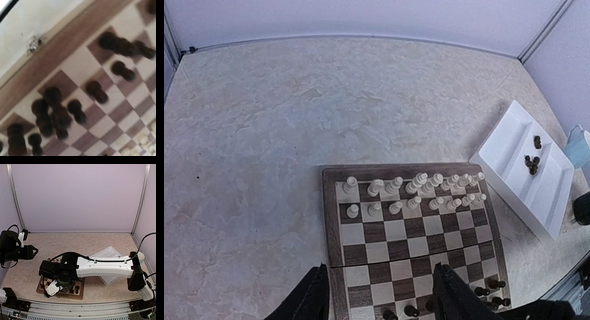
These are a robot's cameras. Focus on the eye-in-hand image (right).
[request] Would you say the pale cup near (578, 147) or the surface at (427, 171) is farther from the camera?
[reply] the pale cup near (578, 147)
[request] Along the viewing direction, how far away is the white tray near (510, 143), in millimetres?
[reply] around 503 mm
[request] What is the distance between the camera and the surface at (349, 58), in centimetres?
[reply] around 50.0 cm
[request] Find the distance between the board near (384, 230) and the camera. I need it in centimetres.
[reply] around 32.3 cm
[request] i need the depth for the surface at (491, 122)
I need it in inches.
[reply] around 20.5 in
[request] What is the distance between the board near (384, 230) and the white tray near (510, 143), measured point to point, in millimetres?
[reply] around 384 mm
